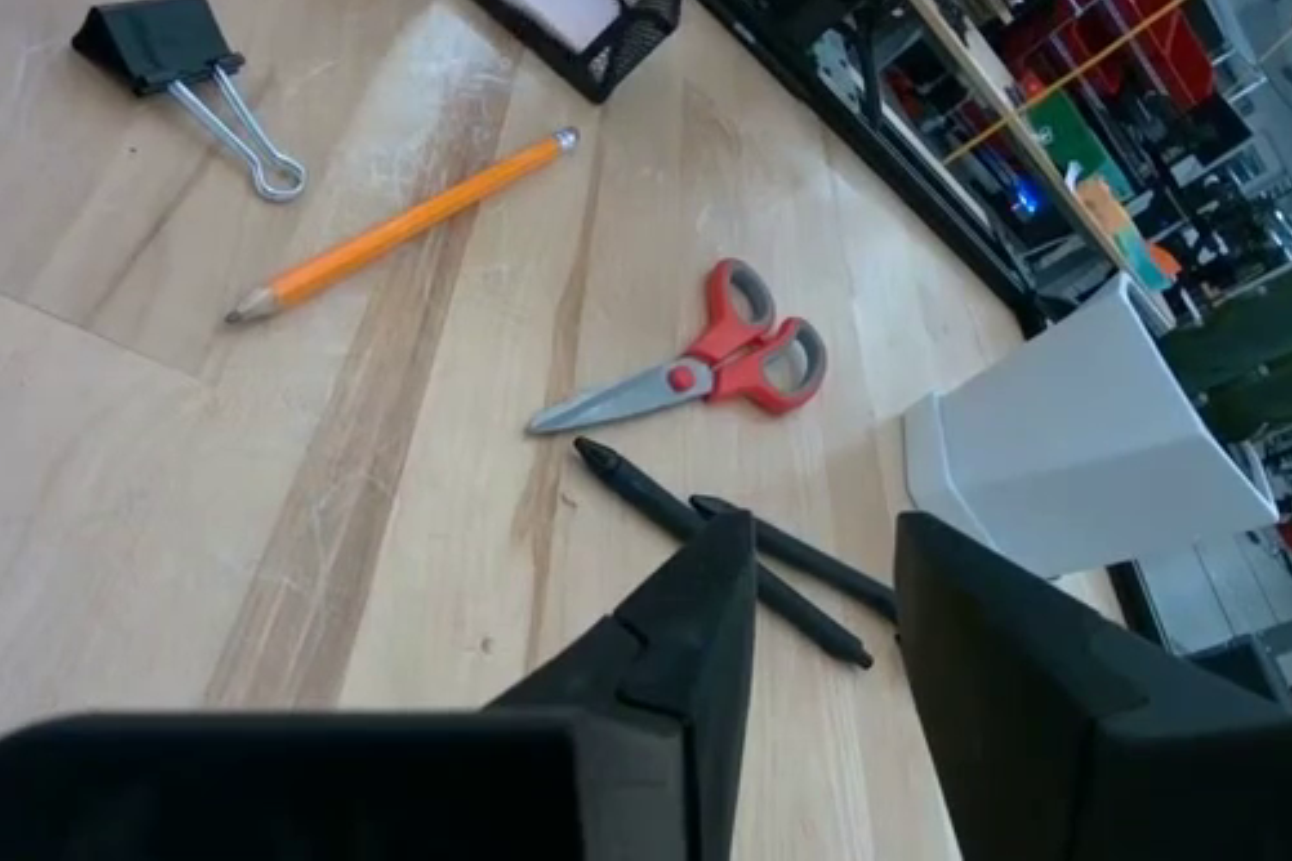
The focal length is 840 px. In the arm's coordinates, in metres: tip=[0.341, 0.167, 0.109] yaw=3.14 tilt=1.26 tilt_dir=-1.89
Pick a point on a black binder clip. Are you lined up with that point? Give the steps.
Black binder clip: at (150, 39)
Where the gripper would land if lowered straight down: (373, 781)
Error right in the picture ≈ -0.117 m
Error up in the picture ≈ 0.146 m
Picture right, in the arm's axes = (cos(yaw), sin(yaw)) = (cos(3.14), sin(3.14)) = (-1.000, 0.002)
Picture up, in the arm's axes = (-sin(yaw), cos(yaw)) = (-0.002, -1.000)
Move = error right * picture right + error up * picture up = -0.117 * (-1.000, 0.002) + 0.146 * (-0.002, -1.000) = (0.117, -0.146) m
New position = tip + move = (0.341, 0.167) + (0.117, -0.146) = (0.458, 0.021) m
Distance to move = sqrt(0.117^2 + (-0.146)^2) = 0.187 m
Lined up (within 0.02 m)? 0.187 >= 0.02, so no
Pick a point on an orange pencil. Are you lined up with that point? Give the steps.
Orange pencil: at (367, 246)
Where the gripper would land if lowered straight down: (373, 781)
Error right in the picture ≈ -0.049 m
Error up in the picture ≈ 0.134 m
Picture right, in the arm's axes = (cos(yaw), sin(yaw)) = (cos(3.14), sin(3.14)) = (-1.000, 0.002)
Picture up, in the arm's axes = (-sin(yaw), cos(yaw)) = (-0.002, -1.000)
Move = error right * picture right + error up * picture up = -0.049 * (-1.000, 0.002) + 0.134 * (-0.002, -1.000) = (0.049, -0.134) m
New position = tip + move = (0.341, 0.167) + (0.049, -0.134) = (0.390, 0.033) m
Distance to move = sqrt(0.049^2 + (-0.134)^2) = 0.143 m
Lined up (within 0.02 m)? 0.143 >= 0.02, so no
